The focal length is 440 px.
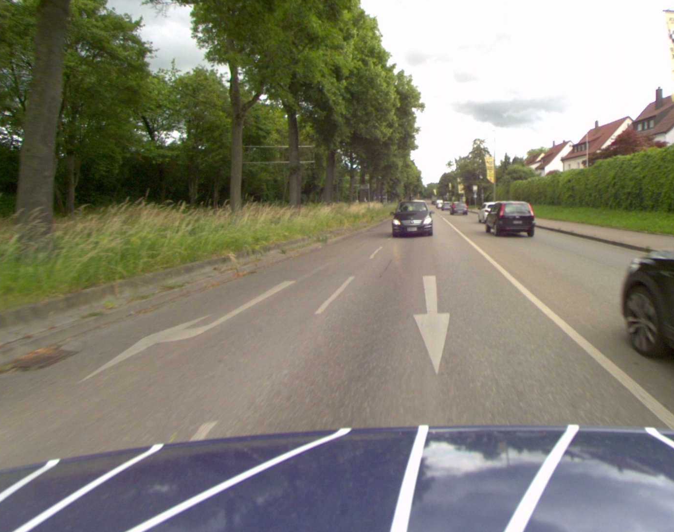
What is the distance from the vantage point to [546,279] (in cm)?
857

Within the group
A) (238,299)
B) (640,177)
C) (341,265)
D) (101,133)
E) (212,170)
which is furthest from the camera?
(212,170)

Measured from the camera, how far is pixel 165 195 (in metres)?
39.8

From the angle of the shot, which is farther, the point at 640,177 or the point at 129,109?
the point at 129,109

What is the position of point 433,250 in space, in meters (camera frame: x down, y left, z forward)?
(-0.51, -3.25, 14.22)

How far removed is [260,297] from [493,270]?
498cm

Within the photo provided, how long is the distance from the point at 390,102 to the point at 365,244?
8570mm

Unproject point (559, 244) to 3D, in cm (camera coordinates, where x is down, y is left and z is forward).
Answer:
(-73, -835, 1532)

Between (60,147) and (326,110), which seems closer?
(326,110)

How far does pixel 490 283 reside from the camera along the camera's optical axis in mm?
8379

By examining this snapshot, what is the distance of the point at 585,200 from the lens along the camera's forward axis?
27.9 meters

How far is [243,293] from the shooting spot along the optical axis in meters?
9.23

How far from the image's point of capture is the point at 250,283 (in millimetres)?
10382

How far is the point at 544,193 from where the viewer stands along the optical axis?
3858 cm

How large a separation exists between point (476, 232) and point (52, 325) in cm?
1771

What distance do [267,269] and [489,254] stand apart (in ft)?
20.6

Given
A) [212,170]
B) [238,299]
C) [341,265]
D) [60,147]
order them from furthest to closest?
[212,170]
[60,147]
[341,265]
[238,299]

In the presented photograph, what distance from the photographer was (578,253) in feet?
41.6

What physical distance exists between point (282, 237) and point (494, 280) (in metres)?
7.82

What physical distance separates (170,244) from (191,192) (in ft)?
119

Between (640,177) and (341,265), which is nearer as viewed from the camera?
(341,265)

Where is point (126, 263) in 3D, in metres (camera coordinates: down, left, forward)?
(-0.11, 3.48, 8.60)

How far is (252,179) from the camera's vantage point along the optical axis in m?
55.4
